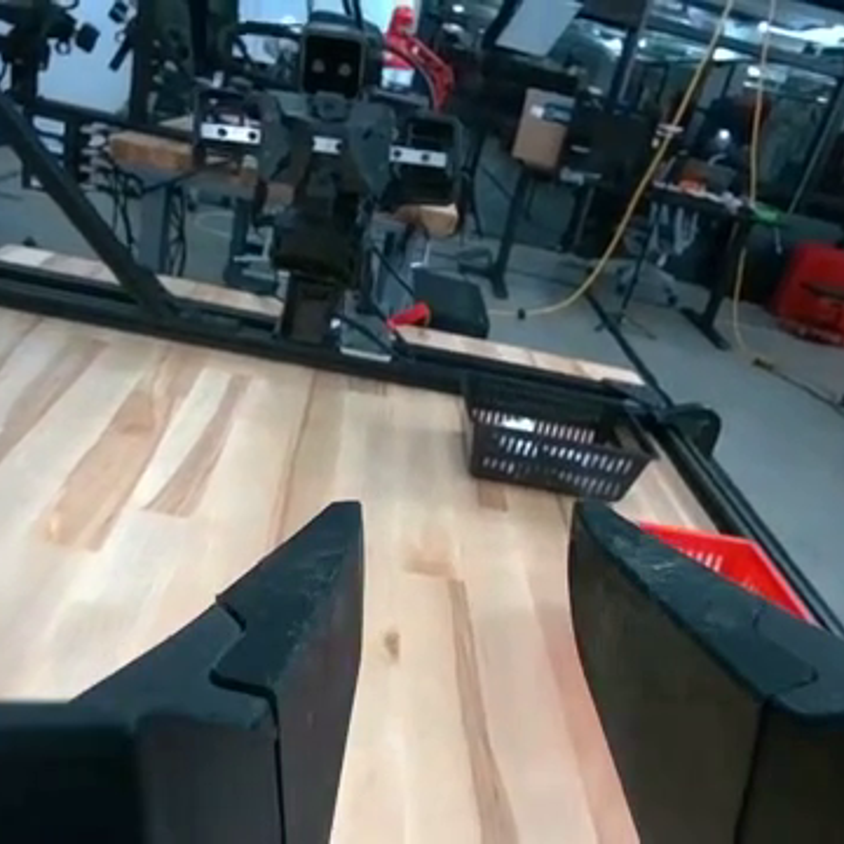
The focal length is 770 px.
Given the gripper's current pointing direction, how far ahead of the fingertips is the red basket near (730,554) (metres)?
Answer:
Still 0.337 m.
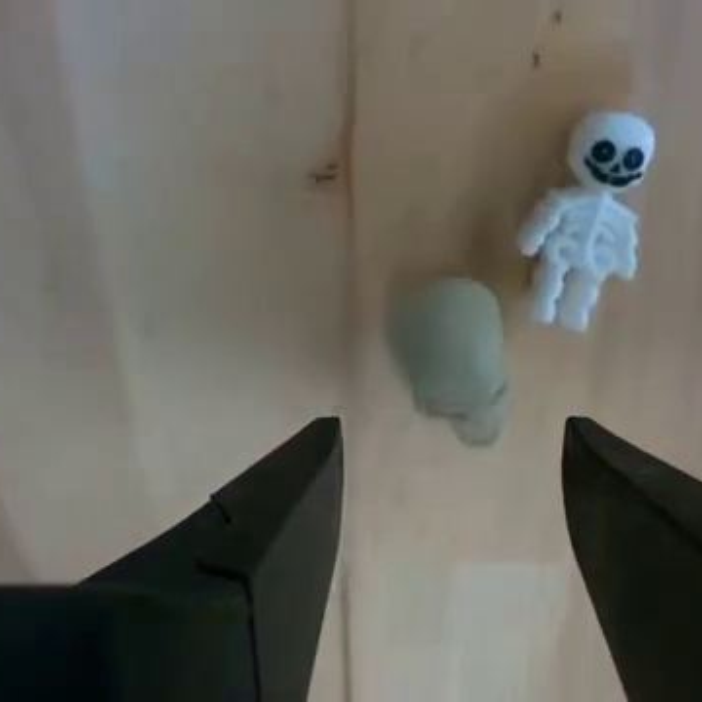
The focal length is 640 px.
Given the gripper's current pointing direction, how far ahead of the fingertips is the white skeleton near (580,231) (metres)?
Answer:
Still 0.005 m.
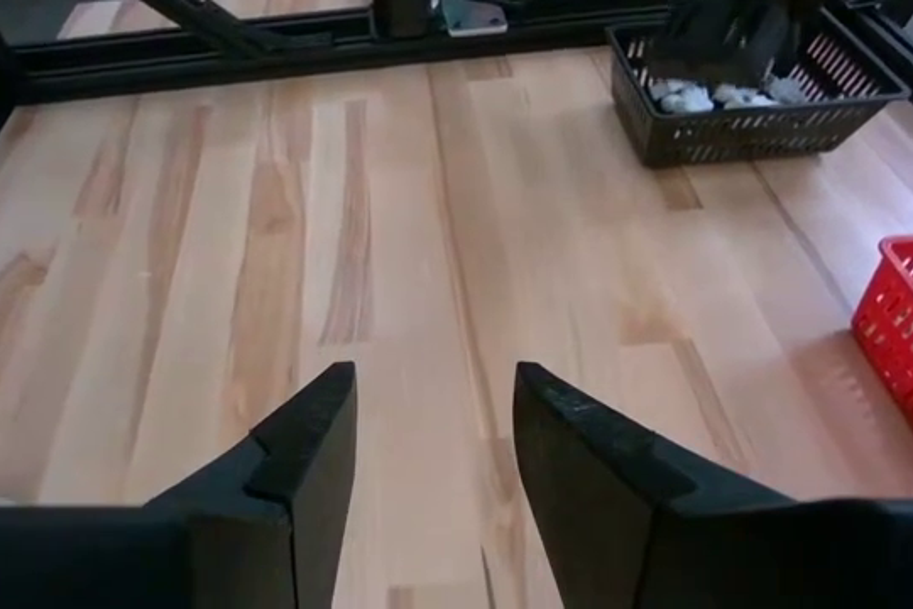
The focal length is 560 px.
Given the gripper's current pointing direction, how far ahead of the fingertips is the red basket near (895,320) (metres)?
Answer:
Still 0.147 m.
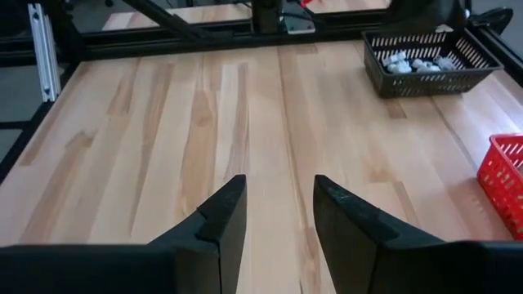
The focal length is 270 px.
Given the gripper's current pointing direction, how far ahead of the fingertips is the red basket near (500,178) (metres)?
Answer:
Still 0.141 m.
